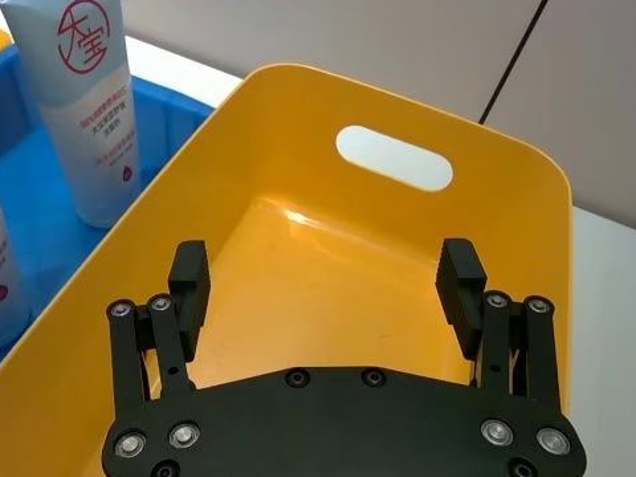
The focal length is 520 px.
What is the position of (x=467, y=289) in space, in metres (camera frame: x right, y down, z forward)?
(0.047, 0.016, 0.167)

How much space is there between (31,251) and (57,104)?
14.7cm

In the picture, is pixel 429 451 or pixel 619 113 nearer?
pixel 429 451

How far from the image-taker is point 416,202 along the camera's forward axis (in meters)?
0.36

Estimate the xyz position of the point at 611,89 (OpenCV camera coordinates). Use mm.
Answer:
(213, -109, 388)

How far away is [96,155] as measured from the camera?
310 millimetres

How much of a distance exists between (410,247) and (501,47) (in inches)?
6.52

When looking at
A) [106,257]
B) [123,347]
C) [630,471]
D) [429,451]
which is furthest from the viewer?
[630,471]

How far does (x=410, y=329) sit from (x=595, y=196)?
216 mm

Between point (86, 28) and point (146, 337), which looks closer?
point (146, 337)

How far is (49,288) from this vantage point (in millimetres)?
355

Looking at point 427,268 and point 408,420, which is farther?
point 427,268

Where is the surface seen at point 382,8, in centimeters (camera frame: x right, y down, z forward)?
(4.9, -17.8, 40.5)

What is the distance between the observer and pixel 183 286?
0.16 metres

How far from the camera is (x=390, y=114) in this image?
0.31m

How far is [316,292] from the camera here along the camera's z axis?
36.7cm

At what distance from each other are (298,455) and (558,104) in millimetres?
383

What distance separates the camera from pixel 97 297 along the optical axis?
0.22 m

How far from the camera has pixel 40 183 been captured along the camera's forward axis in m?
0.40

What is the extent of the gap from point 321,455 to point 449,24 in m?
0.37

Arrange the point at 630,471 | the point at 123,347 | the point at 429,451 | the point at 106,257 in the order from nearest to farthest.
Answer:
the point at 429,451 → the point at 123,347 → the point at 106,257 → the point at 630,471

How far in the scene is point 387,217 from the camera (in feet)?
1.26

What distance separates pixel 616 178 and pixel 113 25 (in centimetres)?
39.3
